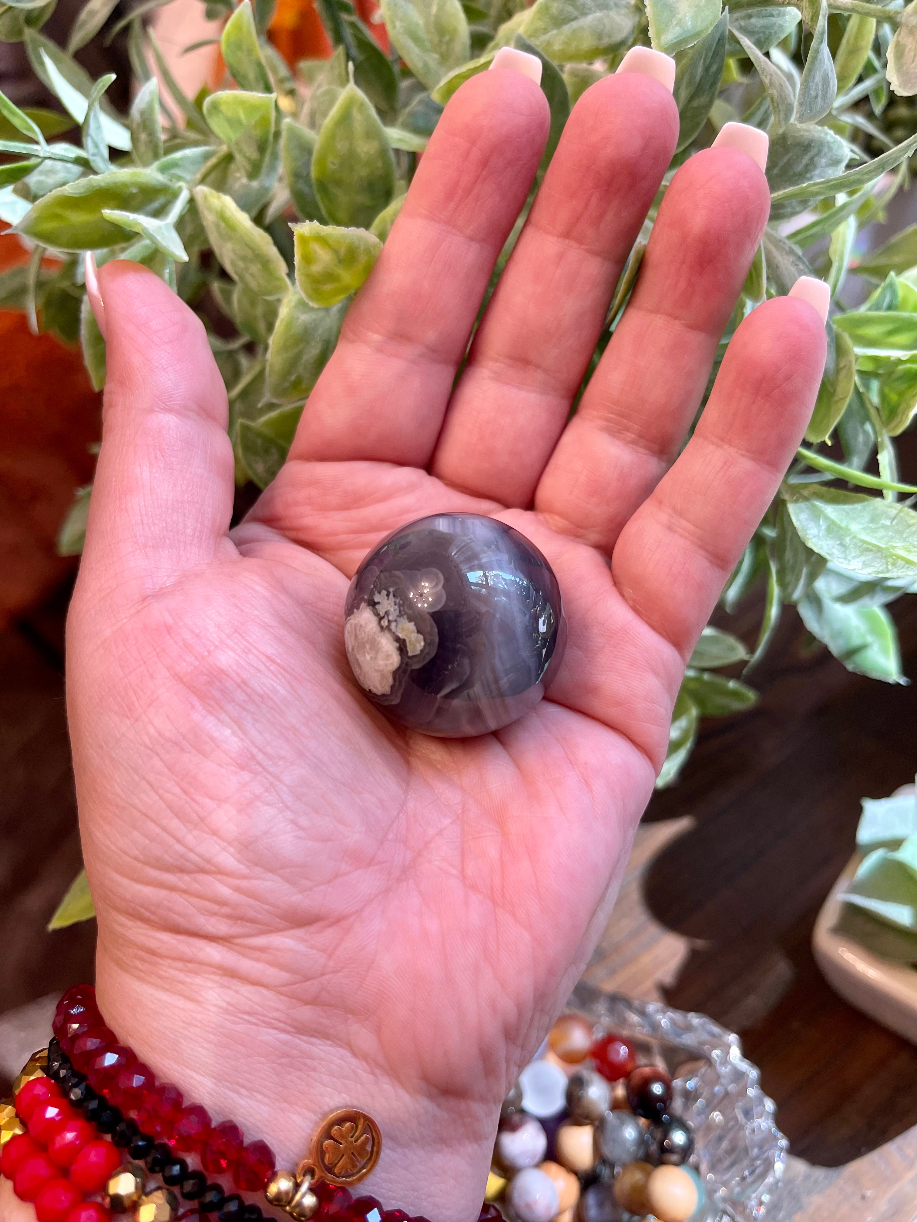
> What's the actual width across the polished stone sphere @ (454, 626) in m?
0.039
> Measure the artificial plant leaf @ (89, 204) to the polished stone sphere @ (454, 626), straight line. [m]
0.099
